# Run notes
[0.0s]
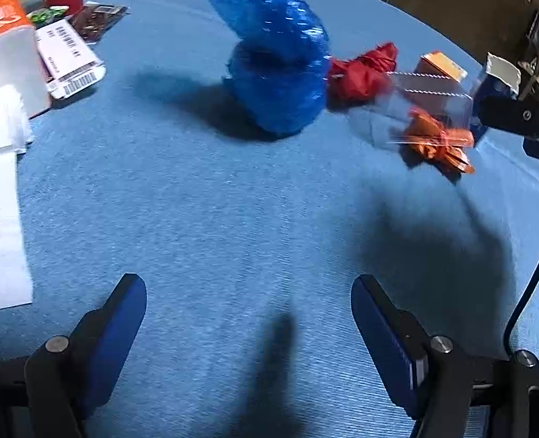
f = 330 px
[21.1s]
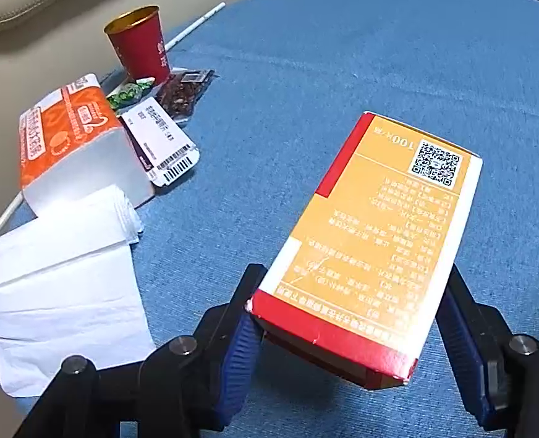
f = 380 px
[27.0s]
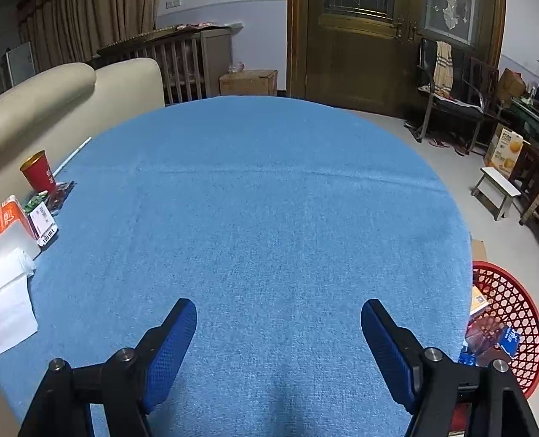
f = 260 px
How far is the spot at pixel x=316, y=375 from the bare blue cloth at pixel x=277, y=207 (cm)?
20.9
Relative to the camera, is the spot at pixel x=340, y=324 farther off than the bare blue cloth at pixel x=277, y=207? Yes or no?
no
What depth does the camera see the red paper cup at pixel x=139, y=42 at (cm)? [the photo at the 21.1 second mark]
37.2
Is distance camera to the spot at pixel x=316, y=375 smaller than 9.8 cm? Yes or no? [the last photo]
no
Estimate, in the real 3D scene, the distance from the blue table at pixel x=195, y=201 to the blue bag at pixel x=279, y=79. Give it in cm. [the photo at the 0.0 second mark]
8.4
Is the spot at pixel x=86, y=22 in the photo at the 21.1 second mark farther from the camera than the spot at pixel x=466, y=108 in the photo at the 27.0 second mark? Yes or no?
no
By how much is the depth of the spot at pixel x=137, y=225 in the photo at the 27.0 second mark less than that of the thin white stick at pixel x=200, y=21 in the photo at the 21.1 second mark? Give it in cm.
21.8
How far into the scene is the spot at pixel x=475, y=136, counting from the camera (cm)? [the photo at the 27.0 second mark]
170.4
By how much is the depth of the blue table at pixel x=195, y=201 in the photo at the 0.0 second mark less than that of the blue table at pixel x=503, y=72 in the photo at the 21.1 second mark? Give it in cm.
15.5
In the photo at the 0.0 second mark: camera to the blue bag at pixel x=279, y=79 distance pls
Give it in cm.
17.2
